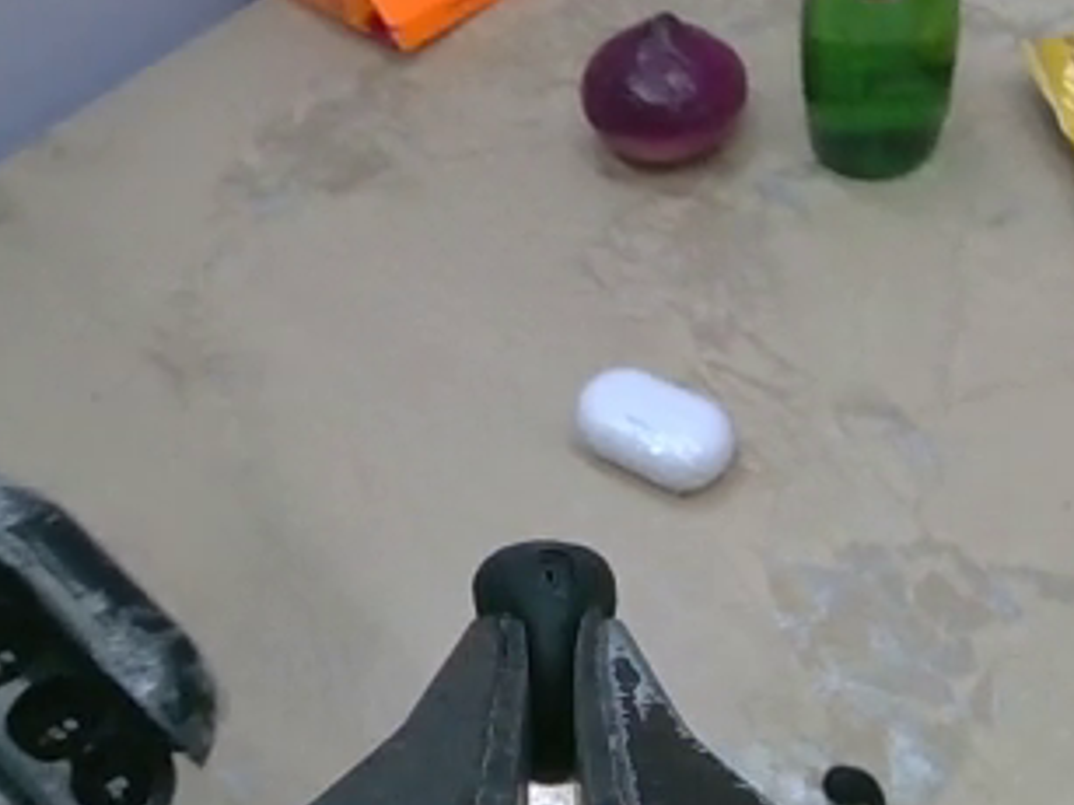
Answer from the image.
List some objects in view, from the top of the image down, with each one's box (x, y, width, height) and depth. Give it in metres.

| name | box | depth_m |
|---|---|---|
| purple onion | [581, 10, 168, 158] | 0.617 |
| white oval object | [577, 368, 158, 126] | 0.533 |

